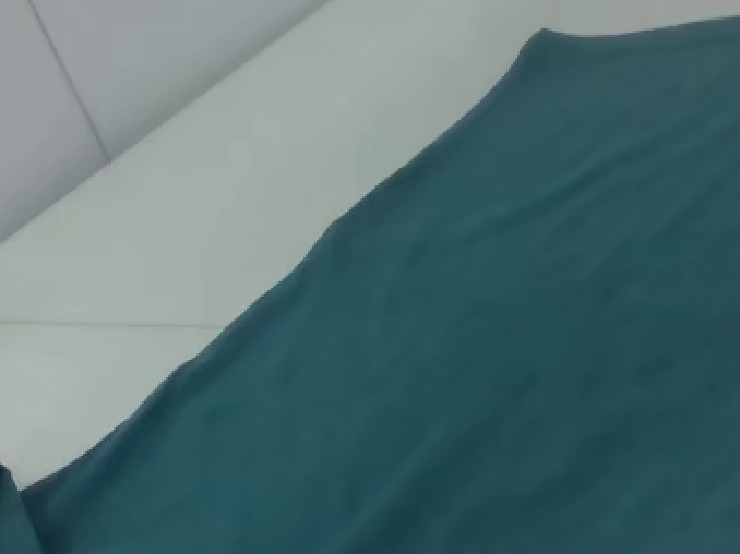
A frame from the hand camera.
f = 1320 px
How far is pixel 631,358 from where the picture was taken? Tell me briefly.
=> Close to 45.0cm.
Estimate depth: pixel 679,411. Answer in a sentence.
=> Its depth is about 41.4cm.
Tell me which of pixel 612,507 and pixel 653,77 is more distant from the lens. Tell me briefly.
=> Probably pixel 653,77.
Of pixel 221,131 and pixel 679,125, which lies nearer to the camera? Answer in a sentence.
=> It's pixel 679,125.
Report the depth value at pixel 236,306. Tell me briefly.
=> Roughly 63.1cm.
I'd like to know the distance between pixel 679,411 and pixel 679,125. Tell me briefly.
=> Close to 22.3cm.
